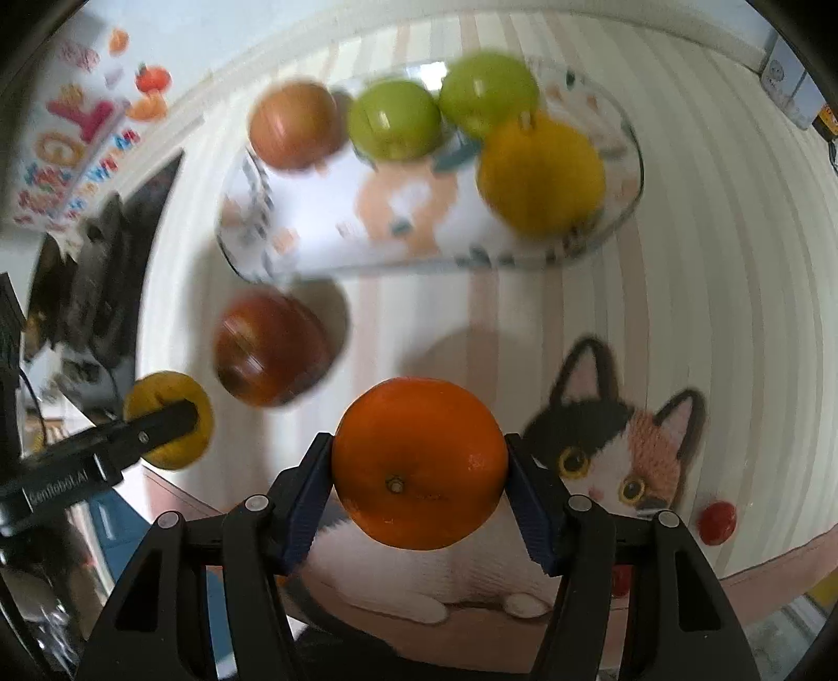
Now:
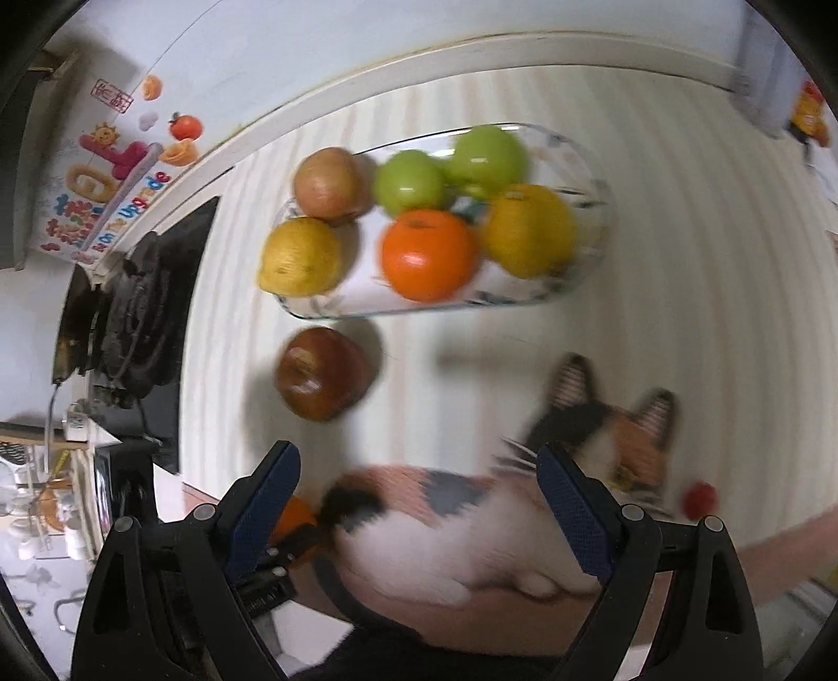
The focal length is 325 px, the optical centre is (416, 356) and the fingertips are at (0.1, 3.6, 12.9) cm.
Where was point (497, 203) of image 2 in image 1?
[501, 136]
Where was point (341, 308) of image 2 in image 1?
[297, 266]
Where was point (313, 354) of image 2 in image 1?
[253, 326]
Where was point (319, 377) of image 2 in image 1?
[261, 353]
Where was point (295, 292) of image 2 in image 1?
[245, 248]
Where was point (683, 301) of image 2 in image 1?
[714, 284]
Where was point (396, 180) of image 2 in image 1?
[371, 108]
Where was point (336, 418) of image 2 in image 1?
[287, 403]
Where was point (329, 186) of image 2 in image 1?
[287, 122]
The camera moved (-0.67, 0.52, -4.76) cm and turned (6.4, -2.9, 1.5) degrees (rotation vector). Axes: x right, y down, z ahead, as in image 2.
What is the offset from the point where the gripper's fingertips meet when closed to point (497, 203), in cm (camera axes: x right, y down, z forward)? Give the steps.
Match in image 1: (501, 136)
Lens distortion: too large to triangulate
Depth ≈ 16.0 cm
Right of the camera ≈ 4.4 cm
Down from the camera ≈ -8.4 cm
From the fingertips = (right, down, depth) - fingertips = (4.4, -8.4, 16.0) - (0.1, 3.6, 12.9) = (4.3, -12.0, 3.1) cm
Between the fingers? no
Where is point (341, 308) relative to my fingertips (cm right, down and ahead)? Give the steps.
Match in image 1: (297, 266)
Lens distortion: too large to triangulate
Depth ≈ 23.1 cm
Right of the camera ≈ -5.5 cm
Down from the camera ≈ -3.5 cm
From the fingertips = (right, down, depth) - fingertips = (-5.5, -3.5, 23.1) - (0.1, 3.6, 12.9) = (-5.6, -7.1, 10.2) cm
Between the fingers? no
